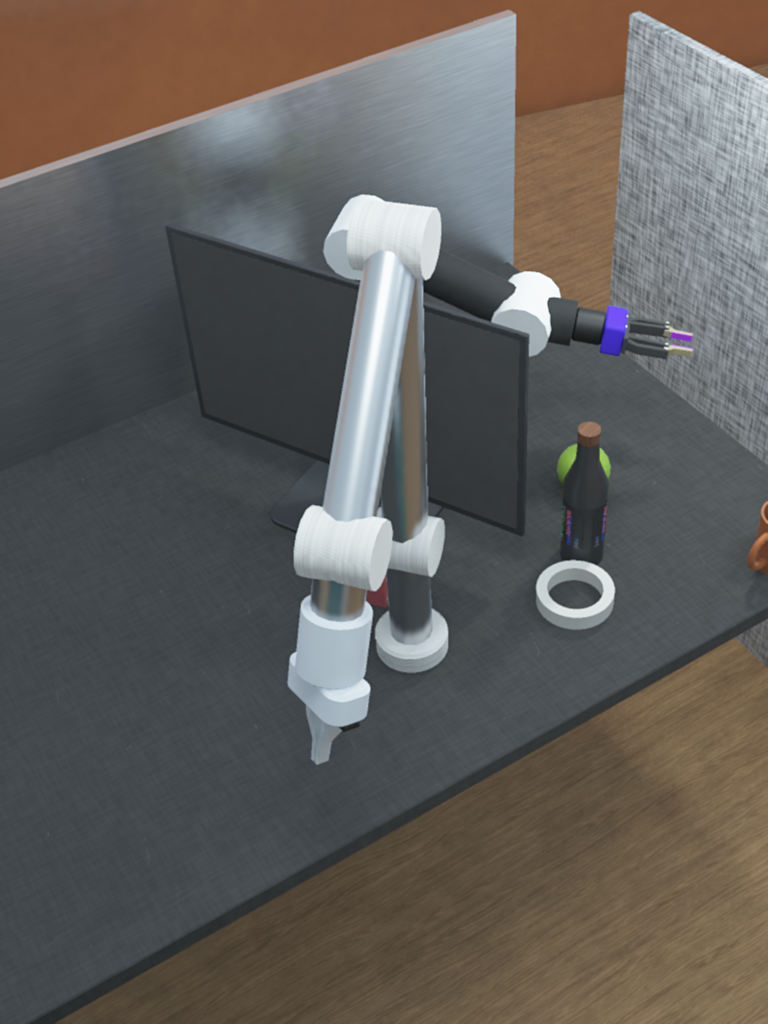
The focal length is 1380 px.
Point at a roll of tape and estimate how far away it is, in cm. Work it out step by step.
Position in the image: (575, 615)
Endpoints: (536, 595), (613, 595)
Size in pixels = 613 - 536 = 77 px
Physical size ≈ 10.3 cm
Depth = focal length * physical size / size in pixels = 1380 * 10.3 / 77 = 184.6 cm
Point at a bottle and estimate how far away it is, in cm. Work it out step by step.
Position in the image: (585, 500)
Endpoints: (563, 491), (607, 494)
Size in pixels = sqrt((607 - 563)^2 + (494 - 491)^2) = 44 px
Physical size ≈ 5.8 cm
Depth = focal length * physical size / size in pixels = 1380 * 5.8 / 44 = 181.9 cm
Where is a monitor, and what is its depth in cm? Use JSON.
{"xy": [296, 368], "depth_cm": 188.8}
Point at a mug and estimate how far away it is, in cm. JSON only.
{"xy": [761, 545], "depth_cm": 183.0}
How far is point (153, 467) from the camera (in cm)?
211.8
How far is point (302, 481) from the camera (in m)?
2.061
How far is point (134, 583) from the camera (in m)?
1.943
